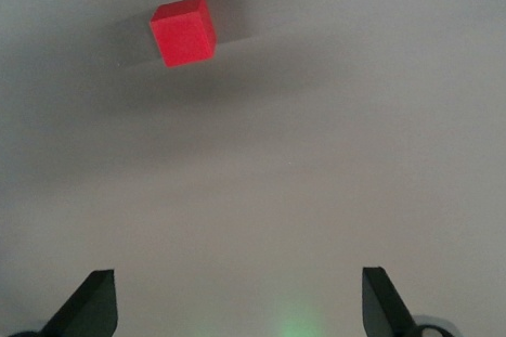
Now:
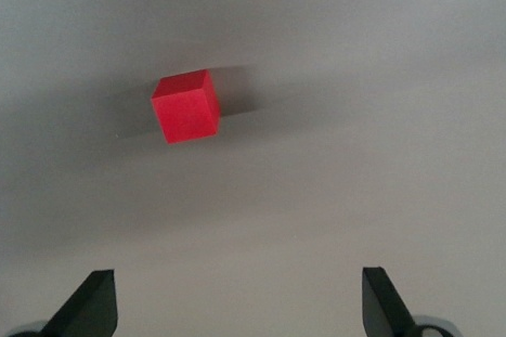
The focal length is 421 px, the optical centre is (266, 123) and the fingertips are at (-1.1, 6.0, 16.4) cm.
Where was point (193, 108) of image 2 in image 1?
[189, 30]
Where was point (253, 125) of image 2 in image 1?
[249, 50]
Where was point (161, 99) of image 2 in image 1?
[160, 22]
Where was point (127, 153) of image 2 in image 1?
[128, 81]
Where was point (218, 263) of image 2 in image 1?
[219, 197]
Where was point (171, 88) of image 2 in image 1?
[169, 12]
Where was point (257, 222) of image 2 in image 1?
[256, 153]
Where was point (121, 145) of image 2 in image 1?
[123, 74]
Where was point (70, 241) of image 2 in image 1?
[76, 176]
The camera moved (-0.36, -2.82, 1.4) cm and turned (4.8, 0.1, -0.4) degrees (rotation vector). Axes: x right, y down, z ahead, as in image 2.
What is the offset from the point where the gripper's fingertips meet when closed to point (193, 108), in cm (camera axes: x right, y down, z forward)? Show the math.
In image 1: (189, 30)
Lens distortion: small
With the camera's turn undone = (189, 30) rotated by (-4.8, -0.1, 0.4) degrees = (190, 66)
Shift in y = 66 − 108 = -42 px
Pixels from centre = 66 − 123 = -57 px
Depth = (focal length × move down − pixels from centre × move ahead) ÷ shift = (421 × (-2.82) − (-57) × 1.4) ÷ (-42) = (-1187.22 − (-79.8)) ÷ (-42) = -1107.42 ÷ (-42) = 26.4 cm
Right of the camera = (x − centre x) × depth ÷ focal length = (193 − 266) × 26.4 ÷ 421 = -4.6 cm
Down from the camera = (y − centre y) × depth ÷ focal length = (108 − 123) × 26.4 ÷ 421 = -0.9 cm
From the fingertips = (right, down, depth) − fingertips = (-4.6, -0.9, 26.4) − (-1.1, 6.0, 16.4) = (-3.5, -6.9, 10.0) cm
Between the fingers? no
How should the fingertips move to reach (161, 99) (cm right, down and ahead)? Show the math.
In image 1: (160, 22)
Lens distortion: small
With the camera's turn undone = (160, 22) rotated by (-4.8, -0.1, 0.4) degrees = (162, 58)
Shift in y = 58 − 99 = -41 px
Pixels from centre = 58 − 123 = -65 px
Depth = (focal length × move down − pixels from centre × move ahead) ÷ shift = (421 × (-2.82) − (-65) × 1.4) ÷ (-41) = (-1187.22 − (-91)) ÷ (-41) = -1096.22 ÷ (-41) = 26.7 cm
Right of the camera = (x − centre x) × depth ÷ focal length = (161 − 266) × 26.7 ÷ 421 = -6.7 cm
Down from the camera = (y − centre y) × depth ÷ focal length = (99 − 123) × 26.7 ÷ 421 = -1.5 cm
From the fingertips = (right, down, depth) − fingertips = (-6.7, -1.5, 26.7) − (-1.1, 6.0, 16.4) = (-5.6, -7.5, 10.3) cm
Between the fingers? no
